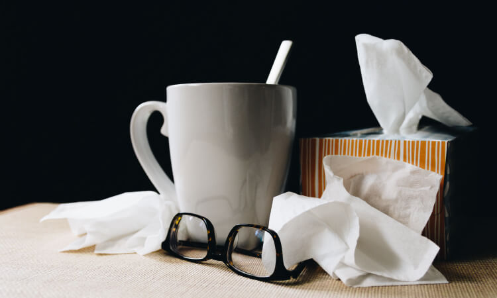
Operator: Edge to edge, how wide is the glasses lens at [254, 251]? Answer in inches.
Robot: roughly 1.6in
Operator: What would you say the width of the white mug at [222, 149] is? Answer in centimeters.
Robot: roughly 12.3cm
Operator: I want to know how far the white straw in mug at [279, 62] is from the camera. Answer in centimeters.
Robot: roughly 49.5cm
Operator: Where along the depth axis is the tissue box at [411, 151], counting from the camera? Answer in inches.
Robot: roughly 17.0in
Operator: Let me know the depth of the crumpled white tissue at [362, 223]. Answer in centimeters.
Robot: roughly 41.7cm
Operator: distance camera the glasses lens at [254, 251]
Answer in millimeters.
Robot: roughly 449mm
